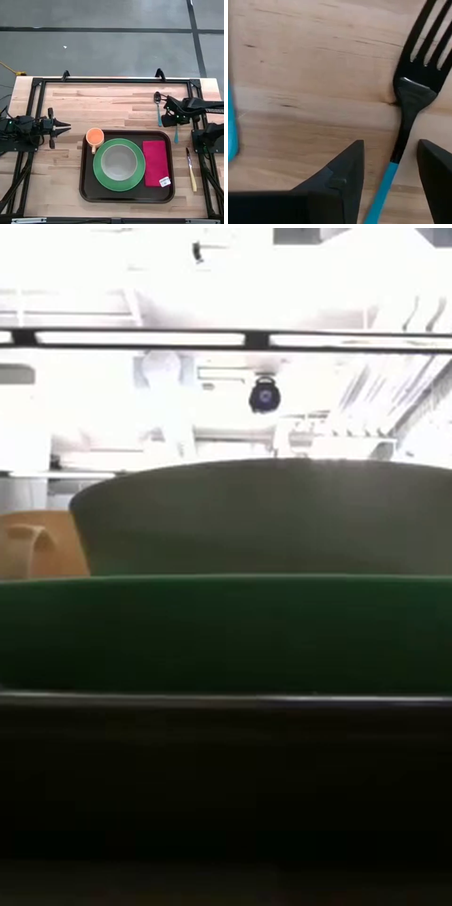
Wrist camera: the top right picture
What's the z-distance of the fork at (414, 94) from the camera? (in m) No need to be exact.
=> about 0.10 m
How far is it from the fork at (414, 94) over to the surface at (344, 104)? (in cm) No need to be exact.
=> about 4 cm
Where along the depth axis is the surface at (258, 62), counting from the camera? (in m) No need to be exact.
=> about 0.10 m
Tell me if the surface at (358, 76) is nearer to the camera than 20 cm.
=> yep
